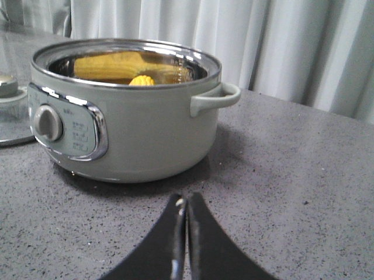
A straight line from the lidless sage-green pot at (146, 134) to the ribbed yellow corn at (141, 80) would be 18.0 cm long.
Width-wise, the lidless sage-green pot at (146, 134) comes in at 21.8 cm.
In camera coordinates, the lidless sage-green pot at (146, 134) has a depth of 29.7 cm.
Relative to the camera, the ribbed yellow corn at (141, 80) sits at a depth of 45.2 cm.
